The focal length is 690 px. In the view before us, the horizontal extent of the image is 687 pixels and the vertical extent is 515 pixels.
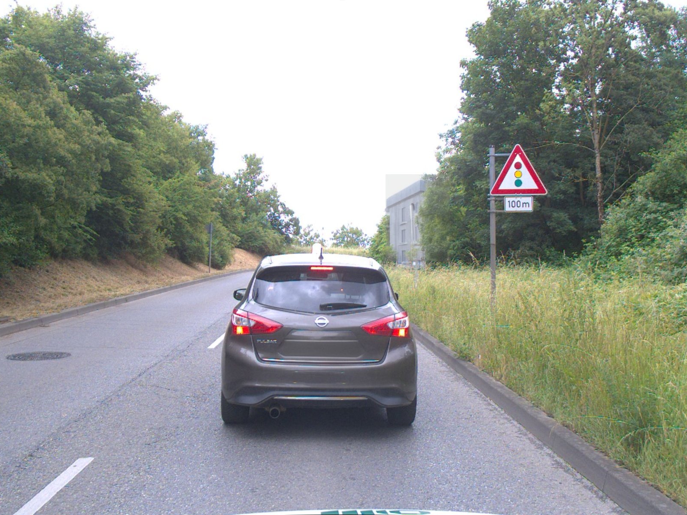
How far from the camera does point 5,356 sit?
32.3 ft

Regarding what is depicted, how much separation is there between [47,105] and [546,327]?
1364cm

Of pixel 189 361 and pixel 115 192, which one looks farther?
pixel 115 192

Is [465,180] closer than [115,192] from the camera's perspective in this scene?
No

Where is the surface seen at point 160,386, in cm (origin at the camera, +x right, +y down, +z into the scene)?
(-211, 143, 802)

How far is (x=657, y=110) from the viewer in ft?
89.3

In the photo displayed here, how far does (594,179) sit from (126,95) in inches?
758

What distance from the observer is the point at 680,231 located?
18.5m

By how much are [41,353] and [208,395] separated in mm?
4109

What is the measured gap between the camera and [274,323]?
231 inches

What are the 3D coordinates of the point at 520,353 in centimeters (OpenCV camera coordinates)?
(204, 105, 800)

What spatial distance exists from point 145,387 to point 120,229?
1908 centimetres

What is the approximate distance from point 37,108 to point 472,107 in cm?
2026

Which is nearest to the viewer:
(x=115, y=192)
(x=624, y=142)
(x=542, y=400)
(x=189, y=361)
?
(x=542, y=400)

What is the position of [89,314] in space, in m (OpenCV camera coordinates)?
(-5.83, 1.24, 15.91)

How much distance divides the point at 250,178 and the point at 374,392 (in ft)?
248

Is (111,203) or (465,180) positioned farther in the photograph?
(465,180)

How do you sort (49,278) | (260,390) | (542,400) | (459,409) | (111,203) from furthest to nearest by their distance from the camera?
(111,203), (49,278), (459,409), (542,400), (260,390)

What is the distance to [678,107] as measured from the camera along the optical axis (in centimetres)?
3285

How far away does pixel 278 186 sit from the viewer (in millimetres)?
78061

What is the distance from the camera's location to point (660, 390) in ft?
15.9

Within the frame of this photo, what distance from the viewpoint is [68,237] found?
21993 mm

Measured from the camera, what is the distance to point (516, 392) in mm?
7158
